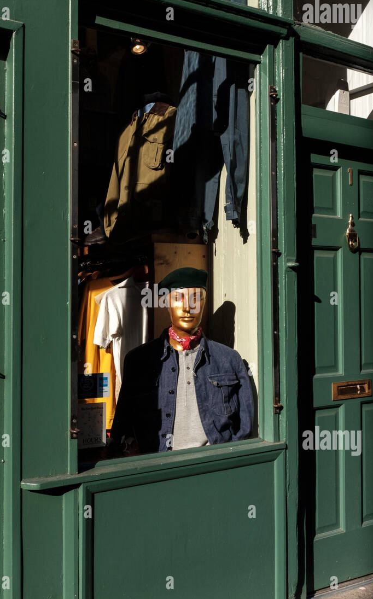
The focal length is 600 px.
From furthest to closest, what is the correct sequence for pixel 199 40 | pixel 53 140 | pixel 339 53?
pixel 339 53
pixel 199 40
pixel 53 140

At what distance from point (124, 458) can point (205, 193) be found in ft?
5.86

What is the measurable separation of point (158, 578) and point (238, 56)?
2.69 m

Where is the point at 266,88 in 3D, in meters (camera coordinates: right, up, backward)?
(0.43, 1.15, -3.33)

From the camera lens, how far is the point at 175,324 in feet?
10.8

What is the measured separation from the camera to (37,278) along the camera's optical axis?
8.44ft

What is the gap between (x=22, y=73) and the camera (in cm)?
258

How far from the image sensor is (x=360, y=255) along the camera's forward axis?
12.8ft

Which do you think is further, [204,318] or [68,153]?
[204,318]

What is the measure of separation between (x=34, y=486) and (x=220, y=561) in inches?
43.0

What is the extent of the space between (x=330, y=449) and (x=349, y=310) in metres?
0.87

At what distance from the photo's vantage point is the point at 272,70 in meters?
3.35

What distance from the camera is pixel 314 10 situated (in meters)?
3.95

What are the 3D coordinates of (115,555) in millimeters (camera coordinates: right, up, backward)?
(-320, -1156, -2662)

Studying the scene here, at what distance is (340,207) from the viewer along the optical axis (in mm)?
3800

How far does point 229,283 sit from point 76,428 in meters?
1.46

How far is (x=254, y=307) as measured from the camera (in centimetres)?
343

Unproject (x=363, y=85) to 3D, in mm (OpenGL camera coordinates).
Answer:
(1220, 1469, -4235)

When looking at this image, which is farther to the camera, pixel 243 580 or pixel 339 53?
pixel 339 53

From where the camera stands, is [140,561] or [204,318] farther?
[204,318]

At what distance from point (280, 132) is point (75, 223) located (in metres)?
1.35

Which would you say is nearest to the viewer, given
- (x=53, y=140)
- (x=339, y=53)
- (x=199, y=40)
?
(x=53, y=140)

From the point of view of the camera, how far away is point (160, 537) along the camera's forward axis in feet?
9.16
